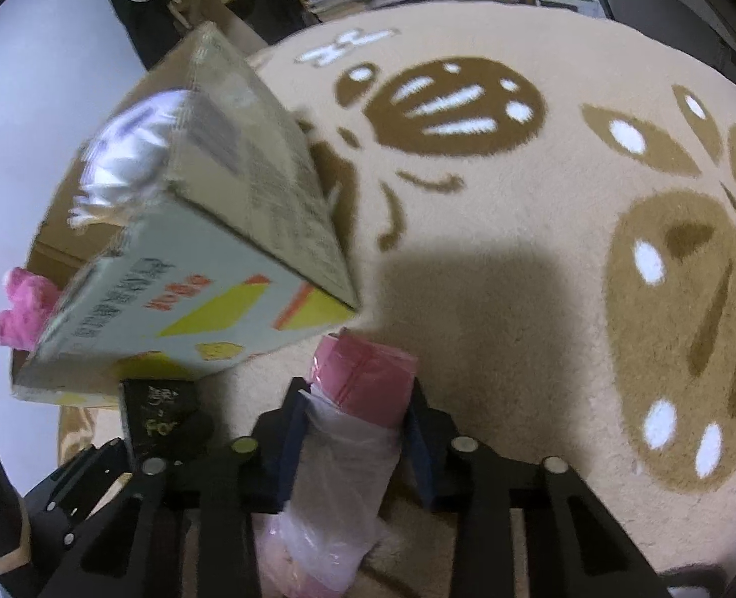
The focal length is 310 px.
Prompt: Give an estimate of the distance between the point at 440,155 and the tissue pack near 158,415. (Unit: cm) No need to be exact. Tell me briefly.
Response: Around 20 centimetres, point to point.

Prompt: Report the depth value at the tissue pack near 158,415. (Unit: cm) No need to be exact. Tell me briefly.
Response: Close to 13 centimetres.

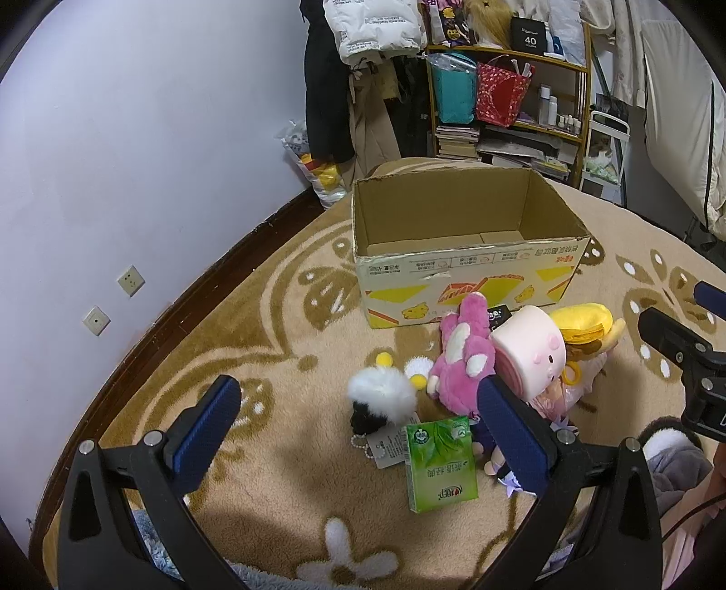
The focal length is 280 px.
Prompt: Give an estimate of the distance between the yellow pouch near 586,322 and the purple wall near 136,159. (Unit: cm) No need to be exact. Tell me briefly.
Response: Around 115 centimetres, point to point.

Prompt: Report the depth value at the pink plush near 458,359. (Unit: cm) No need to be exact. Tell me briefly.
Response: Close to 22 centimetres.

